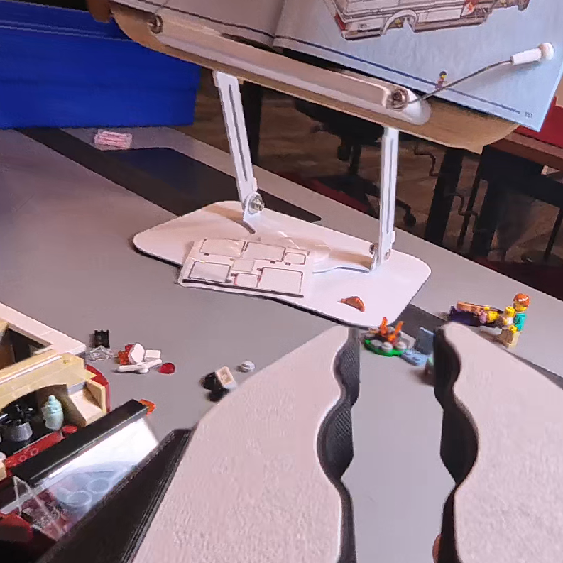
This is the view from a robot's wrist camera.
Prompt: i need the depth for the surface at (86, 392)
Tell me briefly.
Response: About 24.3 centimetres from the camera.

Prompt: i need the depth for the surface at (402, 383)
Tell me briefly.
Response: About 36.5 centimetres from the camera.

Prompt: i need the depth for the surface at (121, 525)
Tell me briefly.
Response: About 7.9 centimetres from the camera.

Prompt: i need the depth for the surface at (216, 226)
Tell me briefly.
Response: About 55.6 centimetres from the camera.

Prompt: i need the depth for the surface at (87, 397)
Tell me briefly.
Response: About 24.3 centimetres from the camera.

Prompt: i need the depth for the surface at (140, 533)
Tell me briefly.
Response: About 7.7 centimetres from the camera.

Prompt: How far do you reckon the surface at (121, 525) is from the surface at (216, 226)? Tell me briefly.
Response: About 48.4 centimetres apart.

